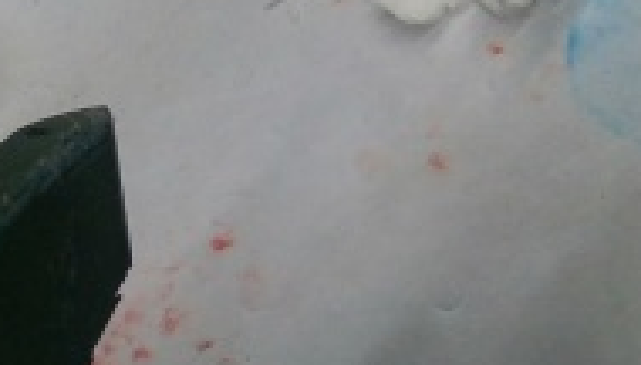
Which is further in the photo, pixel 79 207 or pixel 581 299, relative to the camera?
pixel 581 299

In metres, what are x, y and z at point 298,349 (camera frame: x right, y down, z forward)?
(-0.004, 0.030, 0.130)

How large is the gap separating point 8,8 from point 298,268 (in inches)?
5.07

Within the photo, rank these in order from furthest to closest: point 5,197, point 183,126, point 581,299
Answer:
point 183,126, point 581,299, point 5,197

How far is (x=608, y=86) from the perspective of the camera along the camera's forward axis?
13.8 cm

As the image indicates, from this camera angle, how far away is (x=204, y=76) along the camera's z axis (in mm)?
174

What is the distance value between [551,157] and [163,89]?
0.091 metres

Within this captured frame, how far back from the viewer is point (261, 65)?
0.557 ft

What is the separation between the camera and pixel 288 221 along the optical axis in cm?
14.5

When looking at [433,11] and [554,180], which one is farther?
[433,11]

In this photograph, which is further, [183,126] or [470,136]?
[183,126]

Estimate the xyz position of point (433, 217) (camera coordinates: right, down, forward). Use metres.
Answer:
(0.021, 0.007, 0.136)

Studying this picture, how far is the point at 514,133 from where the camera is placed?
14.0 cm

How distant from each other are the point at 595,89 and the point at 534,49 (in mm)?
16

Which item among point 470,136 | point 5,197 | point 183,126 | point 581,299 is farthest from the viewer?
point 183,126

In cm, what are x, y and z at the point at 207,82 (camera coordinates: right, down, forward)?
(-2.6, -2.3, 17.2)

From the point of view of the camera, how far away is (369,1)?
0.170 metres

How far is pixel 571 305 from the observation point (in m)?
0.119

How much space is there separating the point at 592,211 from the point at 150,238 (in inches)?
3.45

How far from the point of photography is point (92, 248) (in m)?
0.096

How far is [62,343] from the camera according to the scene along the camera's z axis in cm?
8.6

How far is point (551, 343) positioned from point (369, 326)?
3.1cm
